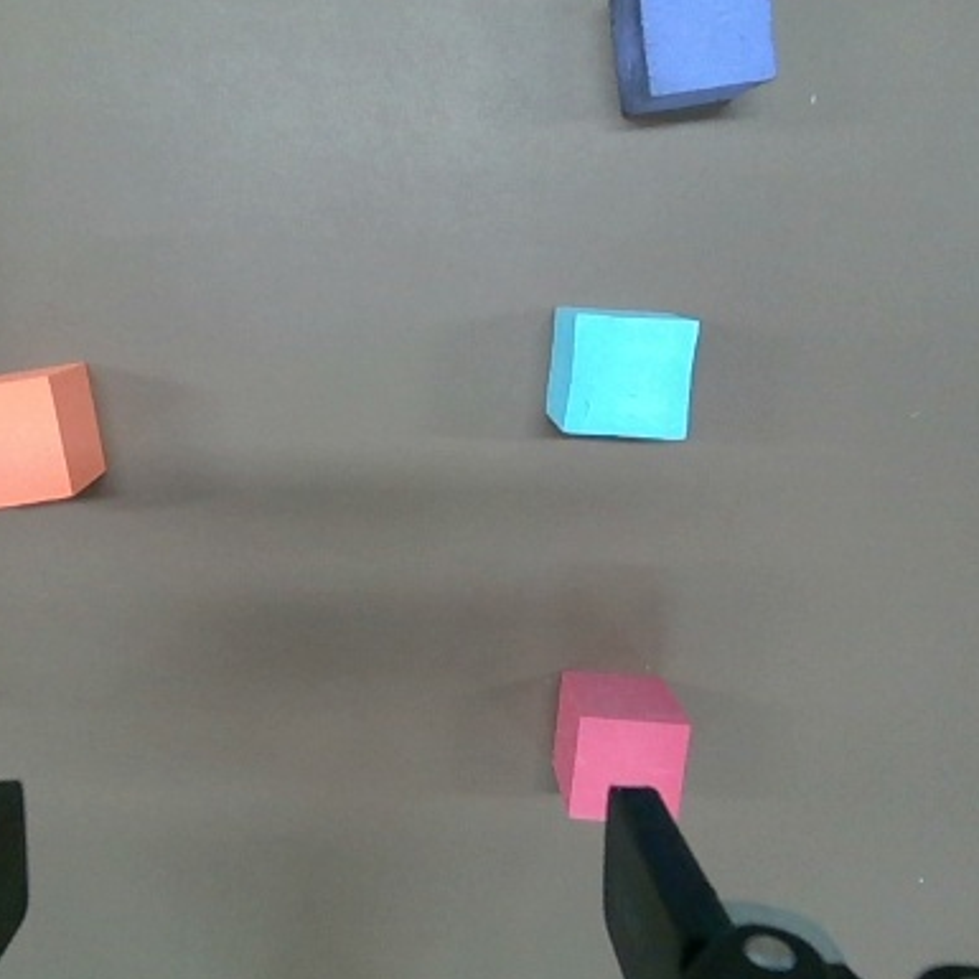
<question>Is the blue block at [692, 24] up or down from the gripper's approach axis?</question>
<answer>up</answer>
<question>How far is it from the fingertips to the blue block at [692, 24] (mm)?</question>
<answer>406 mm</answer>
